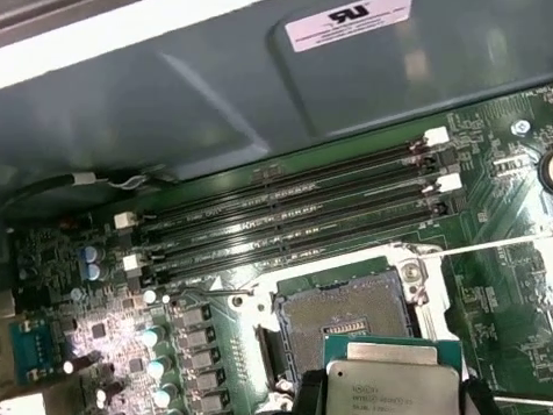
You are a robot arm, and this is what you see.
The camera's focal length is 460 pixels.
Of pixel [28, 173] and pixel [500, 152], which lies nearer to the camera?
[a] pixel [28, 173] [b] pixel [500, 152]
a
Pixel [28, 173] is how far from pixel [395, 195]?
[a] 16 cm [b] 8 cm
a
farther from camera: pixel [159, 26] than pixel [301, 372]?
[a] Yes [b] No
b
Along the viewing direction, how far away is pixel [508, 240]?
[a] 41 cm [b] 21 cm
b
What distance is there between pixel [320, 212] and pixel [508, 240]?
[a] 4 cm [b] 2 cm [c] 9 cm
c
Give me the depth of pixel [395, 195].
[a] 14 cm [b] 22 cm
b
Give the 3D distance separating pixel [159, 26] and pixel [500, 152].
[a] 18 cm [b] 38 cm
a
